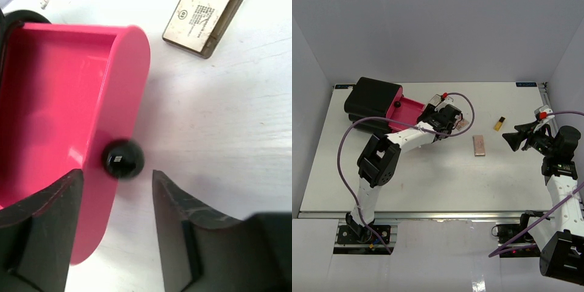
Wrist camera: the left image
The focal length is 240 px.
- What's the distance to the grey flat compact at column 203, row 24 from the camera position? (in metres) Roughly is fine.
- About 0.21 metres.
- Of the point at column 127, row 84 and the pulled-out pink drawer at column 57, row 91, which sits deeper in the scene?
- The pulled-out pink drawer at column 57, row 91.
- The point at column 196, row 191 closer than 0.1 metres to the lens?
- Nope.
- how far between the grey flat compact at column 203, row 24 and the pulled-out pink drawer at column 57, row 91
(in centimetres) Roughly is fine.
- About 14 centimetres.
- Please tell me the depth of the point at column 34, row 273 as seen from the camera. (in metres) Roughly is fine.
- About 0.07 metres.
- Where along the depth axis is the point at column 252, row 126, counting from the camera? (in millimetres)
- About 196 millimetres.
